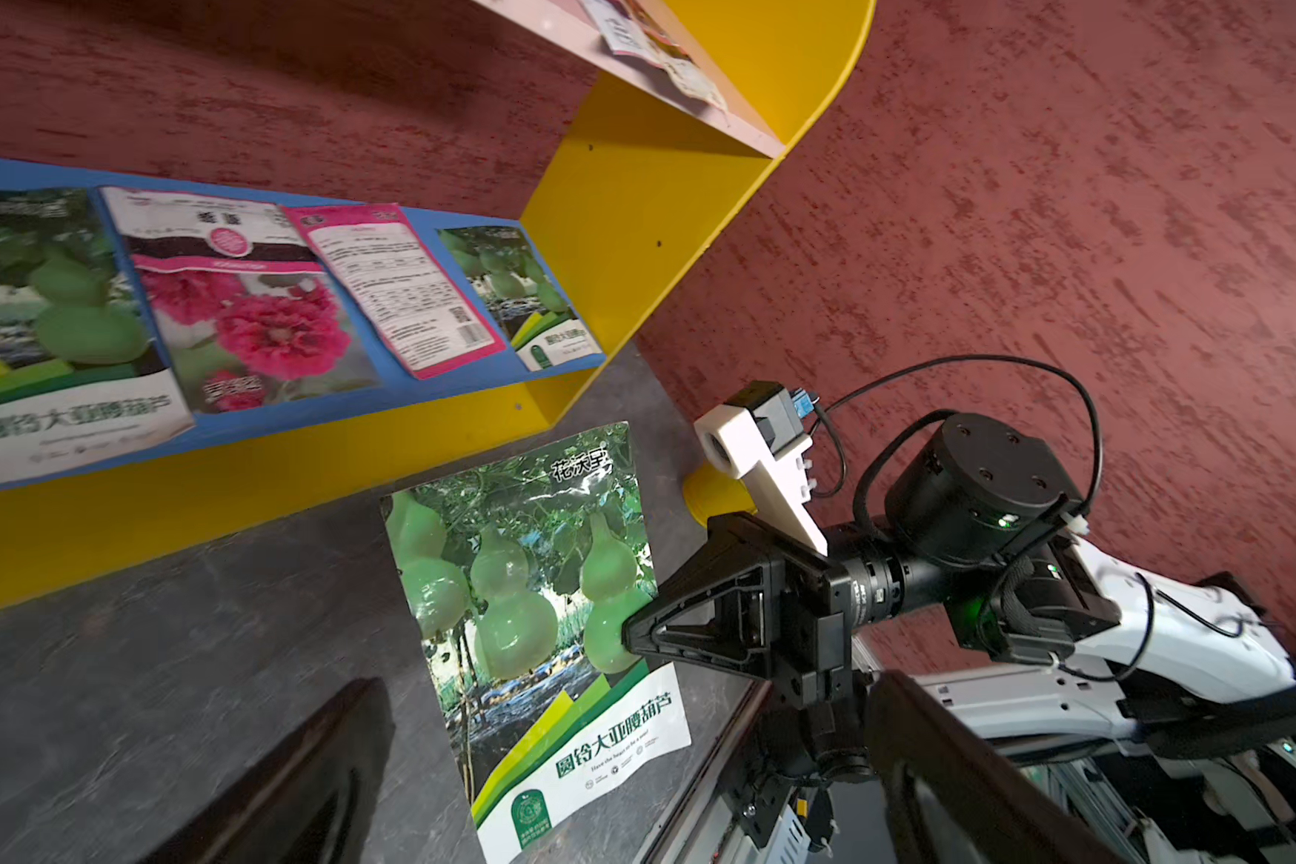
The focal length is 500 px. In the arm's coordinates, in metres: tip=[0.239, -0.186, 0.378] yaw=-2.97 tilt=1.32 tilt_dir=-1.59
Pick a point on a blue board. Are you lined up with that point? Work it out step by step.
Blue board: at (367, 399)
Where the gripper would land if lowered vertically: below the picture
Gap right in the picture ≈ -0.070 m
Gap up in the picture ≈ 0.229 m
Picture right, in the arm's axes = (cos(yaw), sin(yaw)) = (cos(-2.97), sin(-2.97)) = (-0.985, -0.171)
Picture up, in the arm's axes = (-sin(yaw), cos(yaw)) = (0.171, -0.985)
Move = gap right × picture right + gap up × picture up = -0.070 × (-0.985, -0.171) + 0.229 × (0.171, -0.985) = (0.108, -0.214) m
Target = tip + move = (0.239, -0.186) + (0.108, -0.214) = (0.347, -0.400) m
Length of the move = √(0.108² + (-0.214)²) = 0.240 m
Lined up (within 0.02 m)? 0.240 ≥ 0.02, so no
